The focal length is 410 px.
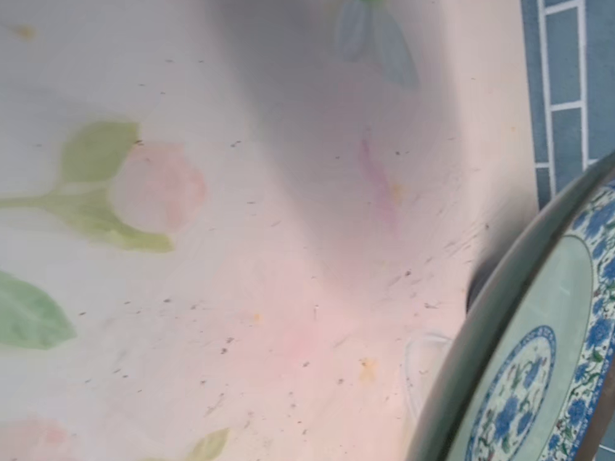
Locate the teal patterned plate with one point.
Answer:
[527,405]

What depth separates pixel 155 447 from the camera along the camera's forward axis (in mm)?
229

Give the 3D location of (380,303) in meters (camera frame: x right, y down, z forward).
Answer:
(0.060, 0.056, 0.325)

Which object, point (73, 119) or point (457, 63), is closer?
point (73, 119)

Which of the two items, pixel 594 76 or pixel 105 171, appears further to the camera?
pixel 594 76

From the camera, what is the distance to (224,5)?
245 mm

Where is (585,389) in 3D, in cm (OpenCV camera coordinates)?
(11.5, 6.1, 14.6)

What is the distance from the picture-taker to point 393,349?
337 millimetres

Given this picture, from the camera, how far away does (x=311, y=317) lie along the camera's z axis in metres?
0.285

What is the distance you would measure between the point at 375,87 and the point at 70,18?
0.587 ft

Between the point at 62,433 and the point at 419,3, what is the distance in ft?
1.131

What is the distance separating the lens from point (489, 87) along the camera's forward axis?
1.317 feet

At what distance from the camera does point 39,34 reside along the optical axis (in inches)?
7.94

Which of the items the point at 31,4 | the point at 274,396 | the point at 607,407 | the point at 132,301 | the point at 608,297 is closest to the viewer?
the point at 608,297

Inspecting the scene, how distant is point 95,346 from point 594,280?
21.6 centimetres

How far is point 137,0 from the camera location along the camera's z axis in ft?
0.728

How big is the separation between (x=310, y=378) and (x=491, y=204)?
0.265 m

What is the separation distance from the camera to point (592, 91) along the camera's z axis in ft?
1.251
